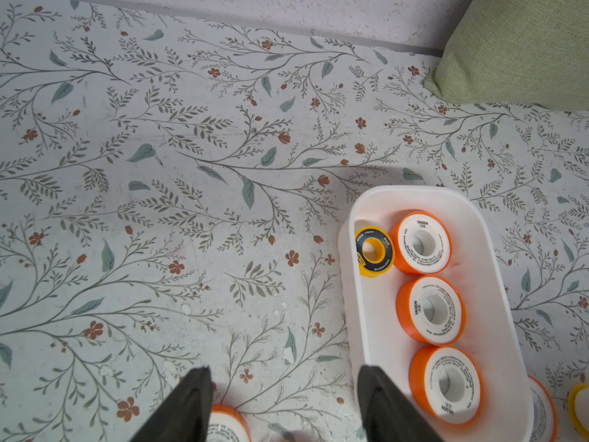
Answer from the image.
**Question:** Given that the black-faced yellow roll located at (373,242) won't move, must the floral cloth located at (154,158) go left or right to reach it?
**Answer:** Right

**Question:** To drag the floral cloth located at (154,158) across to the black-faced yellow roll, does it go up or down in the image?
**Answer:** Down

